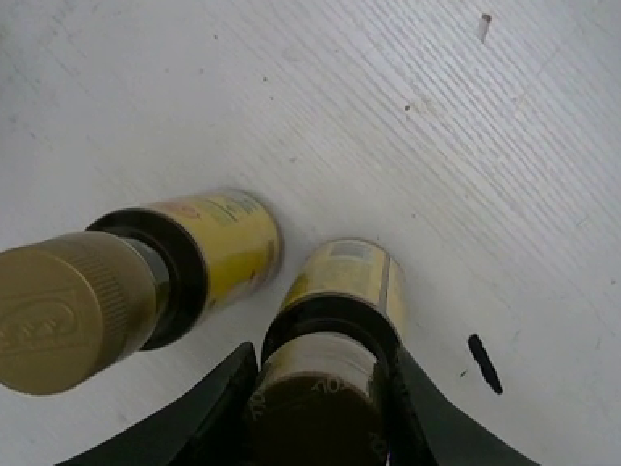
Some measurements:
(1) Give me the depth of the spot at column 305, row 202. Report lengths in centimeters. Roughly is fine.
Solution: 26 cm.
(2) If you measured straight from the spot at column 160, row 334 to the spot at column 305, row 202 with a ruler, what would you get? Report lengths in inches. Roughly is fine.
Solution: 5 in.
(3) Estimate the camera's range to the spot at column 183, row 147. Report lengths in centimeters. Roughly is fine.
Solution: 27 cm.
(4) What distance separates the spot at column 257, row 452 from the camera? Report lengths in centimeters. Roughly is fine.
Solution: 11 cm.
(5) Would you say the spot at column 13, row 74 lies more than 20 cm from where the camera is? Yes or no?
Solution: Yes.
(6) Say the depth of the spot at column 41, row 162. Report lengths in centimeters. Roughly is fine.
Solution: 27 cm.
